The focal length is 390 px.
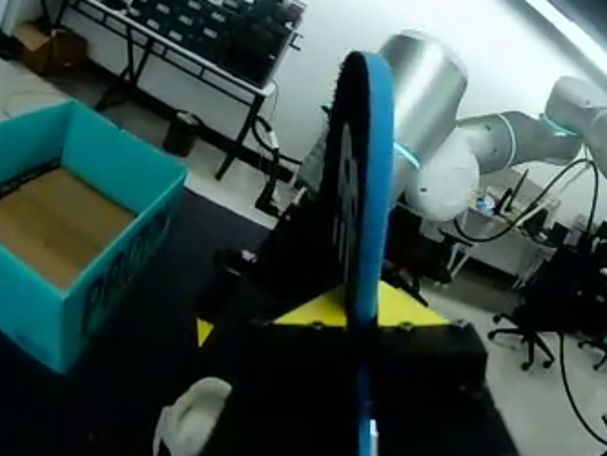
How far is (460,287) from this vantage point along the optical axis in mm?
3269

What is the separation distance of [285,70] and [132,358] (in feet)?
9.417

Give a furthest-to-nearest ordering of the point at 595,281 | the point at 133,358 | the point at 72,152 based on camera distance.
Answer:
the point at 595,281 > the point at 72,152 > the point at 133,358

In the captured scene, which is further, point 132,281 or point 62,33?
point 62,33

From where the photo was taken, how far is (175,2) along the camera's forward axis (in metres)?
2.376

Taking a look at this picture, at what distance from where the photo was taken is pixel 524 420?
193.8 cm

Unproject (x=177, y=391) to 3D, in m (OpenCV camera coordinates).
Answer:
(-0.175, 0.228, 0.475)

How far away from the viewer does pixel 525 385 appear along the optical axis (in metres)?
2.305

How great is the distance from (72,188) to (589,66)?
4.155 m

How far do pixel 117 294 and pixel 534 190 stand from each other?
3752mm

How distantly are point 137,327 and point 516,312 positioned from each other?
11.101 ft

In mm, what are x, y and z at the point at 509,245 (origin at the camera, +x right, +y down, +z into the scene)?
(2126, 257, 3627)

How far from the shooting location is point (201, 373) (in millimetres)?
523

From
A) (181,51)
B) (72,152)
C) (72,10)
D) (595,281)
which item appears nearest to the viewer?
(72,152)

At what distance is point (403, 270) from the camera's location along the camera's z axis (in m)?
2.462

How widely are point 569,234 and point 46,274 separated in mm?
3957

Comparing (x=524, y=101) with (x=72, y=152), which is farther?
(x=524, y=101)

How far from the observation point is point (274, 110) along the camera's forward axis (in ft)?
10.207

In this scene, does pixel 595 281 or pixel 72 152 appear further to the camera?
pixel 595 281

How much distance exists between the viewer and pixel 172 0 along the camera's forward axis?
237.0 centimetres

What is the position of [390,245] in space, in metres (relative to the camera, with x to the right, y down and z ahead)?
(0.518, 0.110, 2.265)

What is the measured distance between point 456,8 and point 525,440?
10.783ft

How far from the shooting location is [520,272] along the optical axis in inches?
149.22
